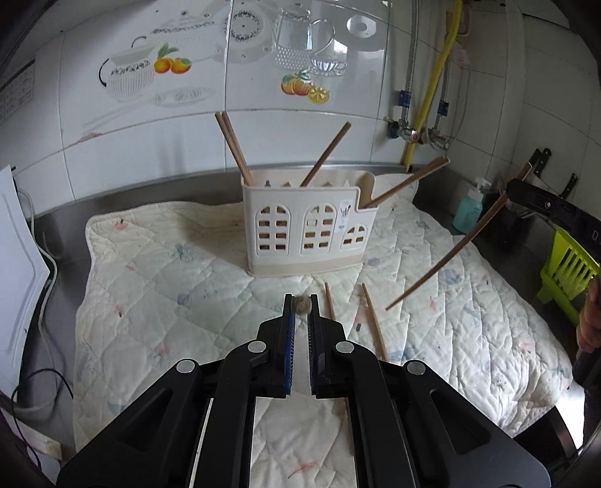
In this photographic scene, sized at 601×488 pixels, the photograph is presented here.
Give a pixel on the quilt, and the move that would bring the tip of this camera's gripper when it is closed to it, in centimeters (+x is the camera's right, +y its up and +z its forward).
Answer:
[169, 270], offset (-21.3, -0.9, 19.3)

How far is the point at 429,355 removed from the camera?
0.785 feet

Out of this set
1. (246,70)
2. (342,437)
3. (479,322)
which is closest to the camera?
(342,437)

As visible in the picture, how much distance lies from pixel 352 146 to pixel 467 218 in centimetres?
36.3

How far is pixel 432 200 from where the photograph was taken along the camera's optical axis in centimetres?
66.4

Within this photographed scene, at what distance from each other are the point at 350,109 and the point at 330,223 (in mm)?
282

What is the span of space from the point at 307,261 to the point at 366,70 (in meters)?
0.41

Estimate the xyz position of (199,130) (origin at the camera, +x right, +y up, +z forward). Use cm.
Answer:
(-17.8, 19.4, 33.6)

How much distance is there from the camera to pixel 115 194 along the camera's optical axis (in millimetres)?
305

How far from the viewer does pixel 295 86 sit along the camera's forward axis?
0.35 metres

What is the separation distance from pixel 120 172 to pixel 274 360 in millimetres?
431

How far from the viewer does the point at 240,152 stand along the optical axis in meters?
0.28

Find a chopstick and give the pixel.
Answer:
(301,304)

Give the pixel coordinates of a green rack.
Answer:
[567, 273]

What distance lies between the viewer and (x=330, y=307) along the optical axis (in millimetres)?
298

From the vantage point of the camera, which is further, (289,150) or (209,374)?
(289,150)

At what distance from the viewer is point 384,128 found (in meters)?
0.48

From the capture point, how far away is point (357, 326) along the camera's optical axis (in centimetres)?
27.9

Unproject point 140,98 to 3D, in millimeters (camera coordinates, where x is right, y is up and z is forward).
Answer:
(-266, 238, 253)

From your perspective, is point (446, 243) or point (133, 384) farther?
point (446, 243)

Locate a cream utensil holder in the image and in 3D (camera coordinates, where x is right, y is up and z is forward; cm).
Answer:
(308, 228), at (0.8, 1.9, 30.6)
